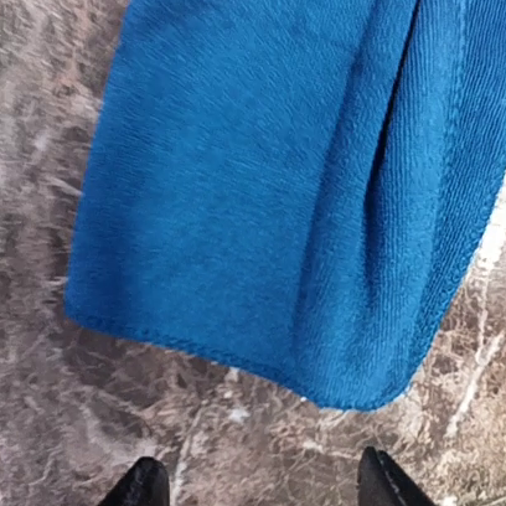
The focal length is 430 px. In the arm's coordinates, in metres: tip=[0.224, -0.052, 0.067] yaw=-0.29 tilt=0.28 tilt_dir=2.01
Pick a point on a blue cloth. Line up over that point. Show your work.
Blue cloth: at (309, 120)
Going straight down, the gripper lands at: (290, 374)
Offset right in the picture ≈ 0.006 m
Offset up in the picture ≈ 0.084 m
Picture right, in the arm's axes = (cos(yaw), sin(yaw)) = (cos(-0.29), sin(-0.29)) = (0.958, -0.286)
Picture up, in the arm's axes = (-sin(yaw), cos(yaw)) = (0.286, 0.958)
Move = offset right × picture right + offset up × picture up = 0.006 × (0.958, -0.286) + 0.084 × (0.286, 0.958) = (0.030, 0.079) m
Goal = tip + move = (0.224, -0.052) + (0.030, 0.079) = (0.254, 0.027) m
Distance to move = √(0.030² + 0.079²) = 0.085 m
Lined up before the move (within 0.02 m)? 0.085 ≥ 0.02, so no
